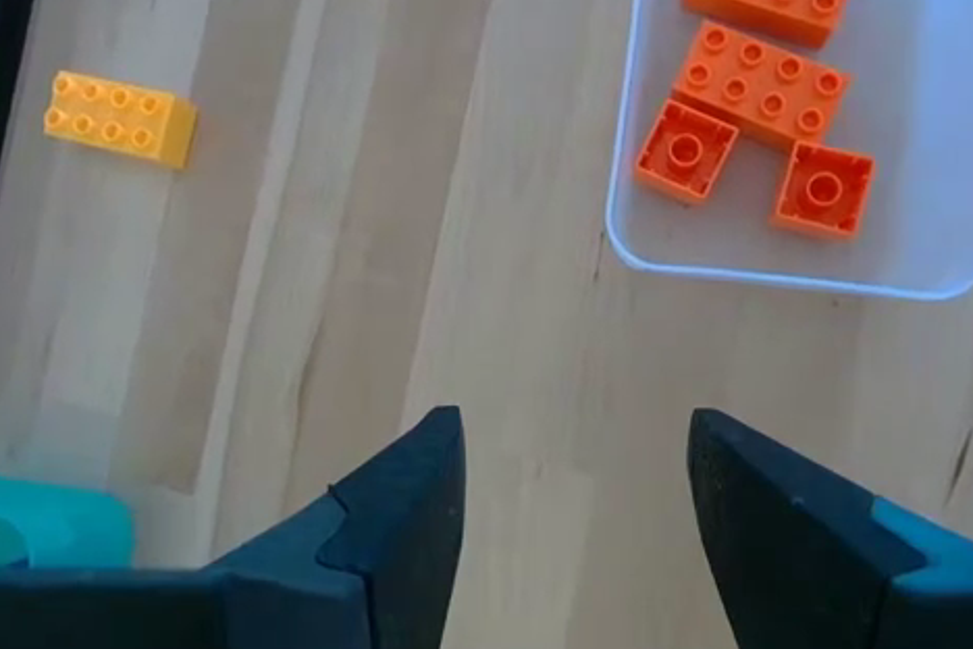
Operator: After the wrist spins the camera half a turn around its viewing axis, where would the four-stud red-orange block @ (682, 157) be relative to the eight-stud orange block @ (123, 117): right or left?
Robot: Left
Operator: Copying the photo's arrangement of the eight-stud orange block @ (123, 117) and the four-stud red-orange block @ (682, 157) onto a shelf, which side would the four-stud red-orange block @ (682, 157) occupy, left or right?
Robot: Right
